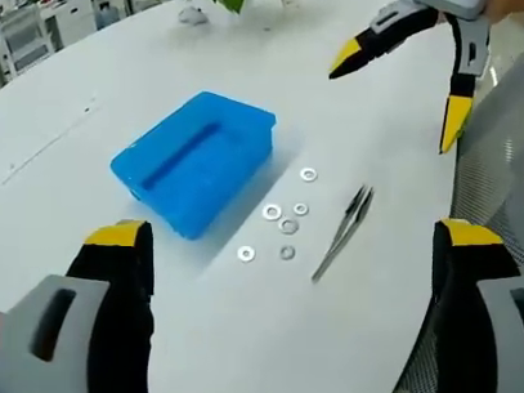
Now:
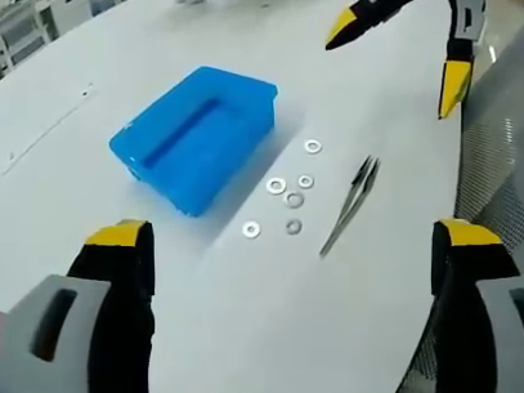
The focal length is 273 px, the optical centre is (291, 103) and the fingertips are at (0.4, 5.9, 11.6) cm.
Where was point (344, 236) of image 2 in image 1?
[336, 262]
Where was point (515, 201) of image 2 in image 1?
[507, 232]
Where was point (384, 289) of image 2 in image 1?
[373, 313]
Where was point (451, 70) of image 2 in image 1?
[453, 105]
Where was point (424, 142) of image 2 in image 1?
[421, 174]
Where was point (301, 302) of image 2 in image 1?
[293, 323]
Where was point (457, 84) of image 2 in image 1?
[459, 120]
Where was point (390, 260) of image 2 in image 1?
[381, 286]
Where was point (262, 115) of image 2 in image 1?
[260, 142]
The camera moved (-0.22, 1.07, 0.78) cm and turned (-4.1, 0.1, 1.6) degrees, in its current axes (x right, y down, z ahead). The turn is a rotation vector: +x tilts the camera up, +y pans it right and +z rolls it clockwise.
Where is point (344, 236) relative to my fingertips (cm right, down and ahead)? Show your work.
In image 1: (336, 262)
Lens distortion: too large to triangulate
Depth by eye ~ 21.8 cm
Right of the camera ~ 4.7 cm
Down from the camera ~ 11.7 cm
Offset = (right, down, depth) - fingertips = (4.7, 11.7, 21.8) - (0.4, 5.9, 11.6) = (4.3, 5.8, 10.2) cm
Would the fingertips close on that exact spot? no
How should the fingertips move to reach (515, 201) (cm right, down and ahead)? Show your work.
In image 1: (507, 232)
Lens distortion: large, but it mostly cancels out here
Without the rotation = (507, 232) rotated by (4.1, -0.1, -1.6) degrees = (503, 203)
Parallax in x = 503 - 515 = -12 px
Pixels from centre = 503 - 291 = 212 px
Depth = (focal length * move right - pixels from centre * move ahead) / parallax = (273 * (-0.22) - 212 * 0.78) / (-12) = (-60.06 - 165.36) / (-12) = -225.42 / (-12) = 18.8 cm
Right of the camera ~ 22.2 cm
Down from the camera ~ 9.7 cm
Offset = (right, down, depth) - fingertips = (22.2, 9.7, 18.8) - (0.4, 5.9, 11.6) = (21.8, 3.8, 7.2) cm
Would the fingertips close on that exact spot? no
